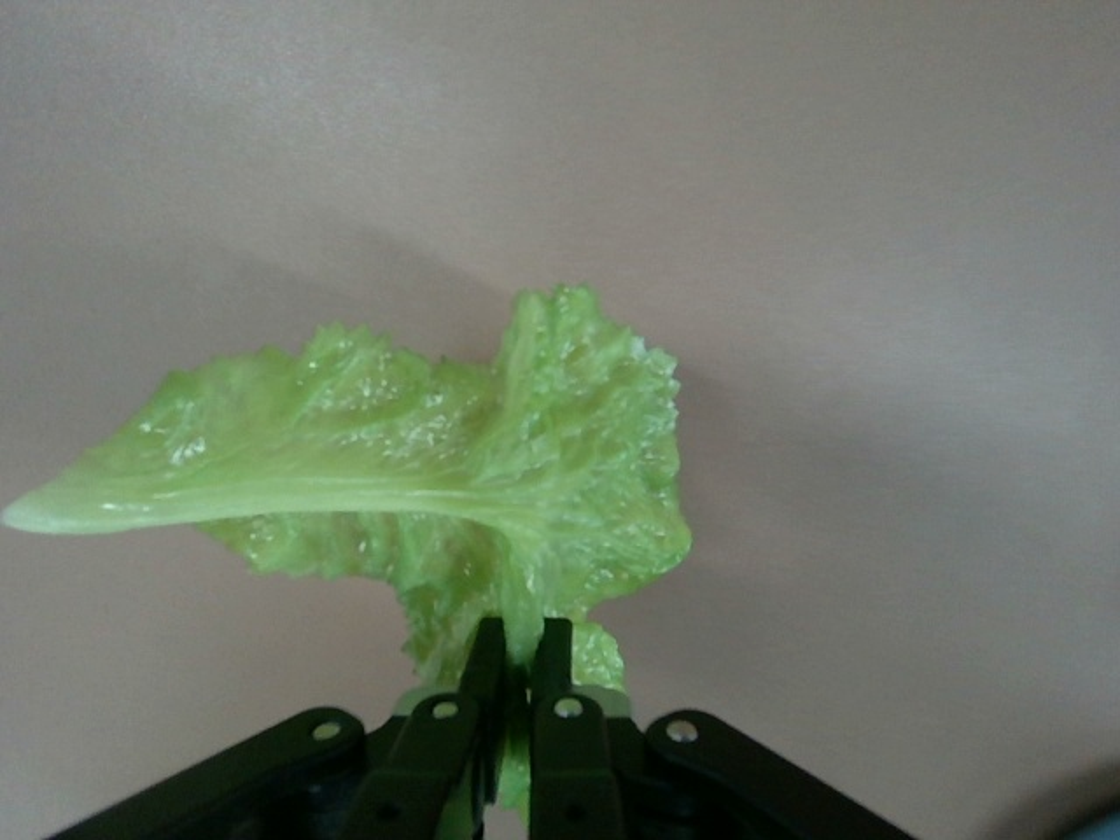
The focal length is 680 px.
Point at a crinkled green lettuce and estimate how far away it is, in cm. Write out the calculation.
Position in the image: (503, 489)
Edge pixels: (61, 476), (676, 487)
Size in pixels = sqrt((676 - 61)^2 + (487 - 476)^2) = 615 px
Actual size: about 13.8 cm
Distance = focal length * actual size / size in pixels = 680 * 13.8 / 615 = 15.3 cm
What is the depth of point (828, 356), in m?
0.252
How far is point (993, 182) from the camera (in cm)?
23.9
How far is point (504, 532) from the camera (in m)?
0.143
